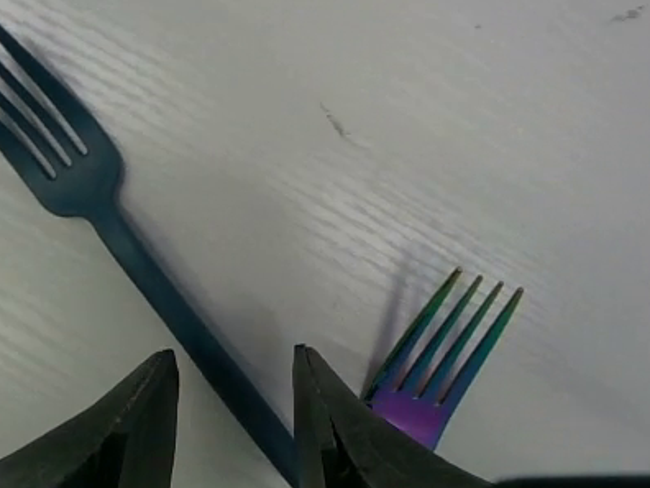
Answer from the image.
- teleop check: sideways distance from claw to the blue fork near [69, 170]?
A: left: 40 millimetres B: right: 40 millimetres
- A
